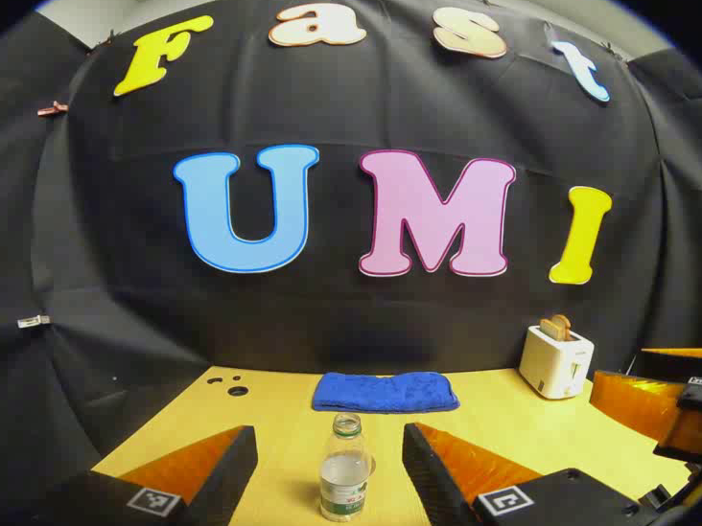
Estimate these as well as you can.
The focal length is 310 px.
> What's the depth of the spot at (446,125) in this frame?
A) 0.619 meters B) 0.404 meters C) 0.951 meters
A
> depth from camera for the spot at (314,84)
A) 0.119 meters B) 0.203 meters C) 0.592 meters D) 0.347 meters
C
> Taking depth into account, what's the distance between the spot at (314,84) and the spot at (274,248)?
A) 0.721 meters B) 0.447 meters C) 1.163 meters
B
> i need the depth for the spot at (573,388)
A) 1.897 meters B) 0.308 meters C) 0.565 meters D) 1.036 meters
C
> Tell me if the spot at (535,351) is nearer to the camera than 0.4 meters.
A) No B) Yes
A
